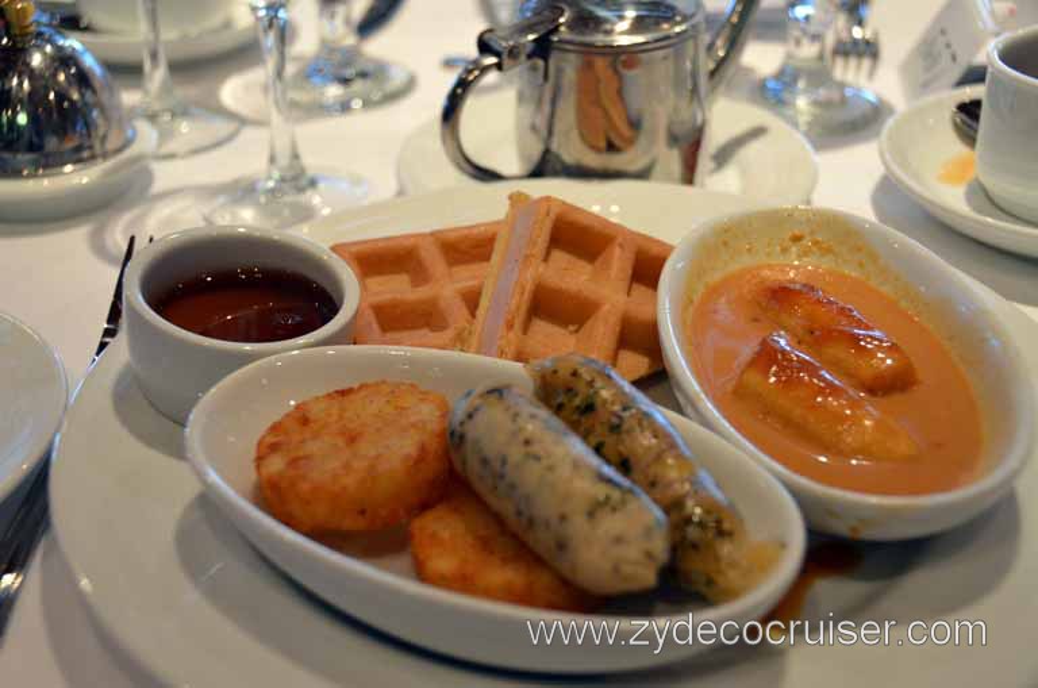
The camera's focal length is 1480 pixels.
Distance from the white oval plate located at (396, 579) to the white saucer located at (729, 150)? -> Best guess: 36 cm.
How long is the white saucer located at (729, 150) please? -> I'd guess 18 cm.
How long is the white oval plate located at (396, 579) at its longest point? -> Somewhere around 15 cm.
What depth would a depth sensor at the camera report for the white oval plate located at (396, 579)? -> Estimated at 34 cm.
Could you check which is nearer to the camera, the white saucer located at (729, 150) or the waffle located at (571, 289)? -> Looks like the waffle.
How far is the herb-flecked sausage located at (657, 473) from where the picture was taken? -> Its depth is about 36 cm.
